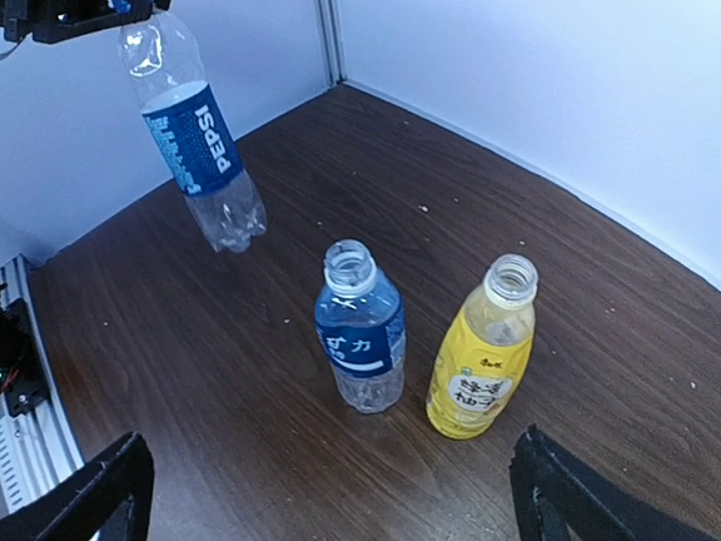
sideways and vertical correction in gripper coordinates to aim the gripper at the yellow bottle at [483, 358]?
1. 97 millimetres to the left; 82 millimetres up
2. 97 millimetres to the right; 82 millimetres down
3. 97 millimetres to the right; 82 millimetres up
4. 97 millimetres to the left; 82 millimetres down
2.
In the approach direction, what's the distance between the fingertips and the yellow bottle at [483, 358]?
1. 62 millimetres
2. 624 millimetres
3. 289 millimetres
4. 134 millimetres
4.
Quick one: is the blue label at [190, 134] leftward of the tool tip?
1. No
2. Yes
2.
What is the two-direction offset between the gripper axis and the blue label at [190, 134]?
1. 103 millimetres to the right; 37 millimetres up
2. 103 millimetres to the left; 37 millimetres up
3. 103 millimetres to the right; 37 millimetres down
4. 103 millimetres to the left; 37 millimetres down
2.
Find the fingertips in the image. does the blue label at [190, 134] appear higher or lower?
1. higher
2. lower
1.
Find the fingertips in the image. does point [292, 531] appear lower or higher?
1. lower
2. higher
1.
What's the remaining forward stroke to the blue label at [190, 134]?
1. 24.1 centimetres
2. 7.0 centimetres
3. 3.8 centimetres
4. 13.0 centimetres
1.
